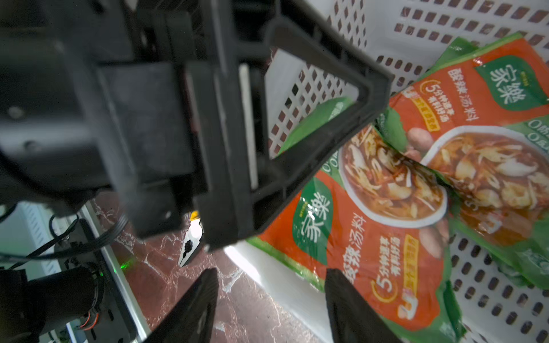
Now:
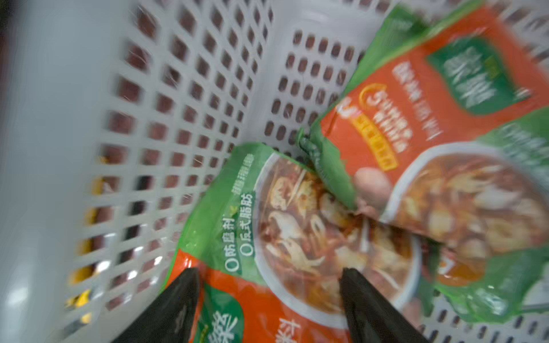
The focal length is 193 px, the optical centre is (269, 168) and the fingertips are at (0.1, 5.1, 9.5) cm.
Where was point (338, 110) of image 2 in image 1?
[403, 93]
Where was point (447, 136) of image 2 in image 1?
[482, 121]
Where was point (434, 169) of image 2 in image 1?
[467, 138]
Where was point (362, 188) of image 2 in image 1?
[412, 139]
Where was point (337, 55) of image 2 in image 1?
[409, 70]
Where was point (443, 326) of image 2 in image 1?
[495, 294]
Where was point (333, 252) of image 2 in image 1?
[386, 184]
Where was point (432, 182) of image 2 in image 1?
[464, 145]
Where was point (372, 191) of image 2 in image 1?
[419, 142]
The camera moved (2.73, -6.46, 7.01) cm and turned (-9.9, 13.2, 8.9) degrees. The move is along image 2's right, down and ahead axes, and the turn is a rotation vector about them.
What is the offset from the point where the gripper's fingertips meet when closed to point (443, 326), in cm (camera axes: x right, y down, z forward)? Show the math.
Match in image 1: (495, 294)
Lens distortion: small
With the camera's turn undone = (495, 294) rotated by (9.9, -13.2, -8.9) degrees = (410, 209)
Shift in y = 209 - 326 = -117 px
Pixels from centre = 209 - 168 = 41 px
Depth = (focal length * move down - pixels from centre * move ahead) / shift = (193 * (-6.46) - 41 * 7.01) / (-117) = (-1246.78 - 287.41) / (-117) = -1534.19 / (-117) = 13.1 cm
Right of the camera: about 11.8 cm
Down from the camera: about 10.0 cm
From the fingertips = (right, down, depth) - fingertips = (11.8, 10.0, 13.1) - (0.1, 5.1, 9.5) = (11.7, 4.9, 3.6) cm
Would the fingertips close on that exact spot? no
